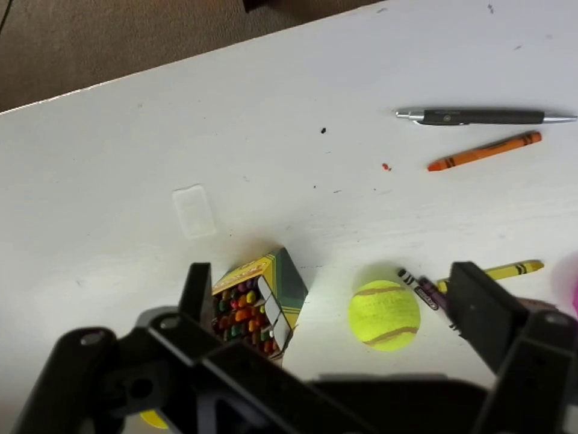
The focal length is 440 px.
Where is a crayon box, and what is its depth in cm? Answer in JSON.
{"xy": [260, 291], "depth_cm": 37.1}
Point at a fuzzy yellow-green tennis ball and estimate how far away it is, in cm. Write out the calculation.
Position in the image: (383, 311)
Edge pixels: (352, 299), (416, 331)
Apparent span = √((416 - 352)² + (331 - 299)²) = 72 px
True span ≈ 6.2 cm
Depth = focal length · true span / apparent span = 440 · 6.2 / 72 = 37.9 cm
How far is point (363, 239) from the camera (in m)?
0.44
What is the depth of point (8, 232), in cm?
55.6
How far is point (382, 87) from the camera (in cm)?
39.9
